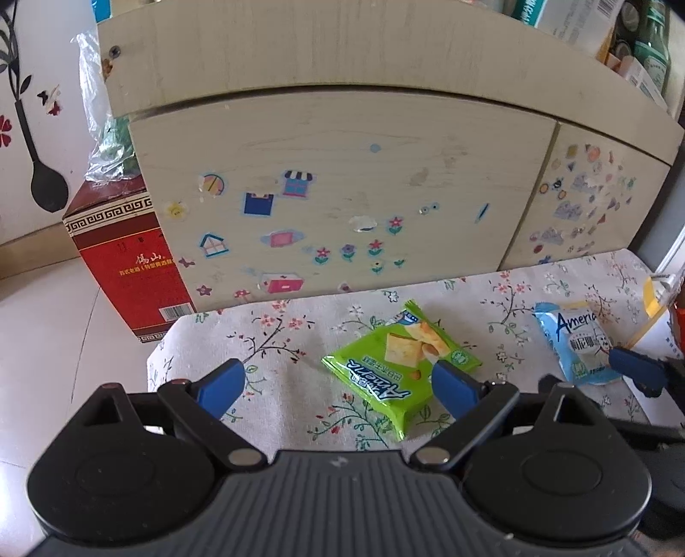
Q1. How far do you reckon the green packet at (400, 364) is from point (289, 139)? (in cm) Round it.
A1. 14 centimetres

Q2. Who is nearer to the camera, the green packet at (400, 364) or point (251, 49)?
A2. Point (251, 49), it seems.

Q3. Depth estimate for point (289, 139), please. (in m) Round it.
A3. That's 0.15 metres.

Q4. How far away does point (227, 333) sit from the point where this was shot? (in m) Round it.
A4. I'd say 0.21 metres.

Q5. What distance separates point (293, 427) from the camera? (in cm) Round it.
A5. Around 17 centimetres.

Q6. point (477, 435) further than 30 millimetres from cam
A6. yes

